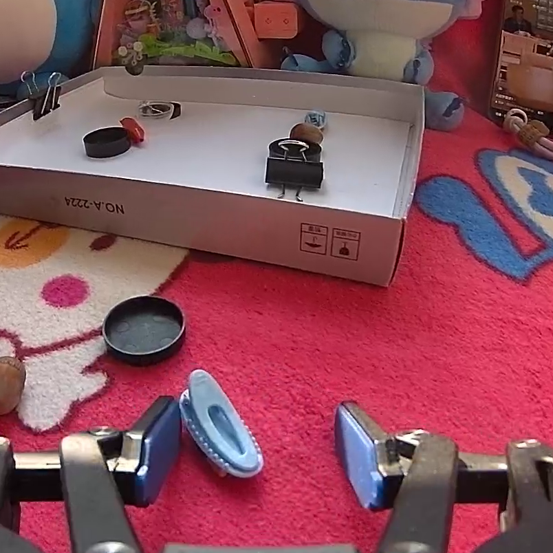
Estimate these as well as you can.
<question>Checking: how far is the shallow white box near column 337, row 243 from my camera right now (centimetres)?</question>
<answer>21.7 cm</answer>
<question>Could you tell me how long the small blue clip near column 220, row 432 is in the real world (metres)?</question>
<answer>0.033 m</answer>
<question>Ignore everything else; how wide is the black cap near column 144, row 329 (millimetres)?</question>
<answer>34 mm</answer>
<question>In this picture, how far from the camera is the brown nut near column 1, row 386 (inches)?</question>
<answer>6.6 in</answer>
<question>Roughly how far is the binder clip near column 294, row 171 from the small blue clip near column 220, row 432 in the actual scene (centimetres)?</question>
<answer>18.1 cm</answer>
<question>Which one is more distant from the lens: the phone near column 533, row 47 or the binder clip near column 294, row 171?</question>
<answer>The phone</answer>
